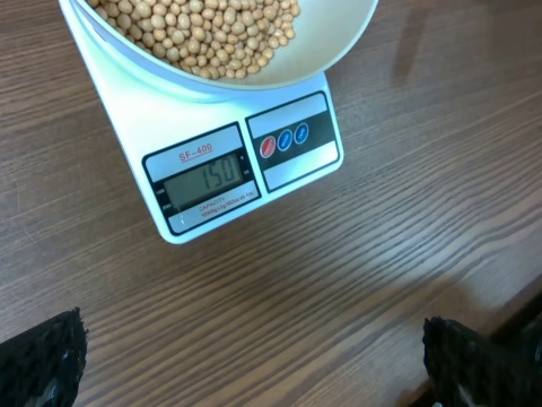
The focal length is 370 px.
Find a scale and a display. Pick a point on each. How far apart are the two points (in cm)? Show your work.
Scale: at (226, 148), depth ~ 24.3 cm
Display: at (197, 185), depth ~ 23.9 cm
Difference in the image plane ~ 3.1 cm
Depth difference = 24.3 - 23.9 = 0.4 cm
Total distance = sqrt(difference in the image plane**2 + depth difference**2) = sqrt(3.1**2 + 0.4**2) = 3.1 cm
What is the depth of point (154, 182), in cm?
22.6
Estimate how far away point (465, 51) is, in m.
0.359
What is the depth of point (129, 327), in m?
0.244
